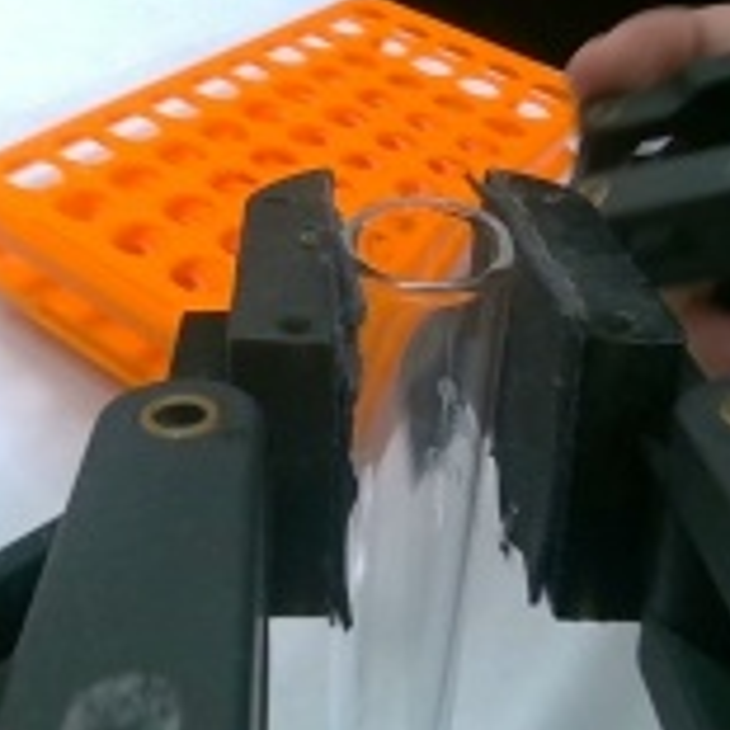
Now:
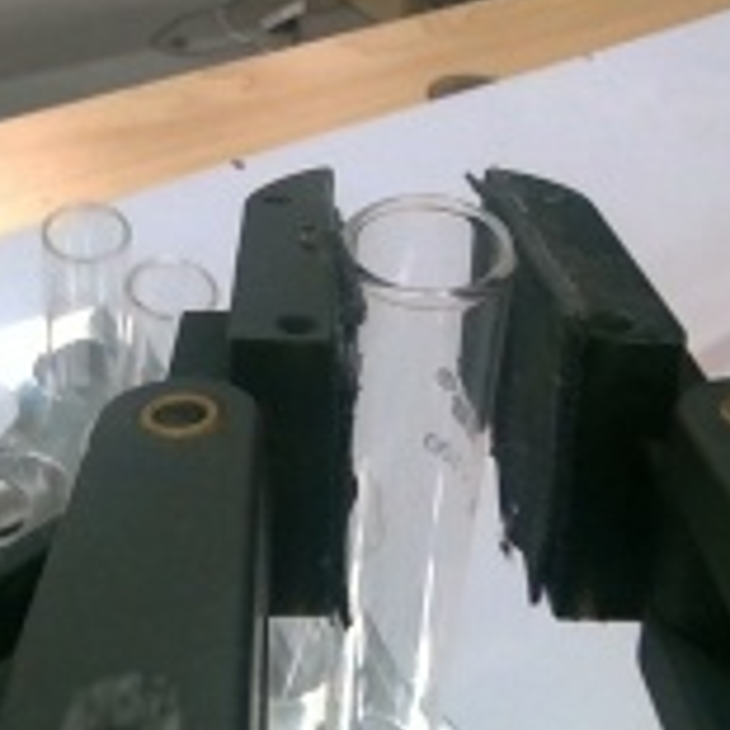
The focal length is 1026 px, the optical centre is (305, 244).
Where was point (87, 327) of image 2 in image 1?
out of view
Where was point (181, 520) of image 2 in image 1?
on the gripper
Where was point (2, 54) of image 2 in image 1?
out of view
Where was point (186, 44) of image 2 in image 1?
out of view
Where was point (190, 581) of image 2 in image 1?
on the gripper
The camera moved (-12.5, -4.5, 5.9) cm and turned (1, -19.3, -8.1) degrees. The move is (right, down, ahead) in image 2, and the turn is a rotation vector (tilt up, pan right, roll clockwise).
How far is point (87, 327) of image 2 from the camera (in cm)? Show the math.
Match in image 1: out of view, so can't triangulate
Depth ≈ 18.0 cm
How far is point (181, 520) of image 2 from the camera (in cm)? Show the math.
Match in image 1: it moves with the camera, so can't triangulate
Depth ≈ 6.4 cm
